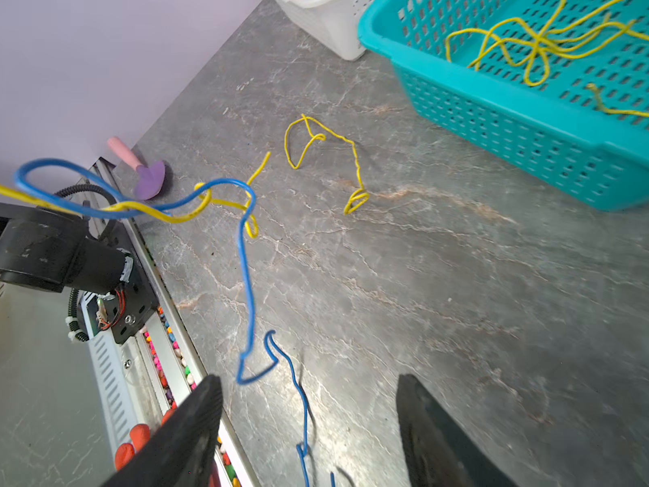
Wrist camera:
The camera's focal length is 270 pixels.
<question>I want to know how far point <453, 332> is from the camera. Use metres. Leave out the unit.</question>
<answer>0.225</answer>
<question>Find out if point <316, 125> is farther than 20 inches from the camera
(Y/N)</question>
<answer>N</answer>
